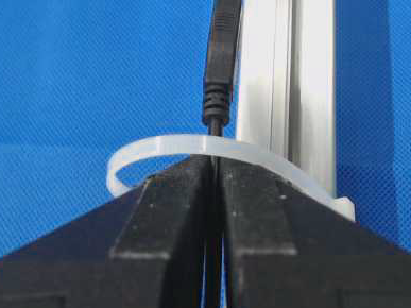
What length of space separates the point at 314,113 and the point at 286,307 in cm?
13.7

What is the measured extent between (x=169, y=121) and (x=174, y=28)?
38 millimetres

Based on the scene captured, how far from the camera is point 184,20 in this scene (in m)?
0.256

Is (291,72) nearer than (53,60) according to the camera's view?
Yes

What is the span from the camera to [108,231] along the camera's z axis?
0.094 m

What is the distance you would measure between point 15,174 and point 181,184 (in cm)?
12.5

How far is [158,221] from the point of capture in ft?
0.327

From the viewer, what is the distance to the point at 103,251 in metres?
0.086

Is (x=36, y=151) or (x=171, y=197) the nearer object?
(x=171, y=197)

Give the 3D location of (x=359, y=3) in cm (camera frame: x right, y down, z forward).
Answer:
(5.7, -5.6, 25.4)

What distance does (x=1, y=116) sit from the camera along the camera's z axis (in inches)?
9.59

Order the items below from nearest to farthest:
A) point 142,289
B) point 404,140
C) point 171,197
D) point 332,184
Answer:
1. point 142,289
2. point 171,197
3. point 332,184
4. point 404,140

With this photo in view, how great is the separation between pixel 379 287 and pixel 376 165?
6.11 inches

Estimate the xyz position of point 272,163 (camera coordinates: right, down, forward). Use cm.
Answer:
(1.6, 0.2, 17.0)

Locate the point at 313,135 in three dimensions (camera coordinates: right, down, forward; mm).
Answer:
(32, -5, 203)

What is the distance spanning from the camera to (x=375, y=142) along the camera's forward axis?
0.756 feet

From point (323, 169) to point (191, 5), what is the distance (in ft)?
0.310

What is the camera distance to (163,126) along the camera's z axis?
0.782 feet

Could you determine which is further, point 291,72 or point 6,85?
point 6,85

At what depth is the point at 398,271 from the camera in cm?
8.0

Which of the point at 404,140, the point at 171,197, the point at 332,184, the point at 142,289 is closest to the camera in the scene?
the point at 142,289

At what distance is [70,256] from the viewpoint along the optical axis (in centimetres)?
8.3
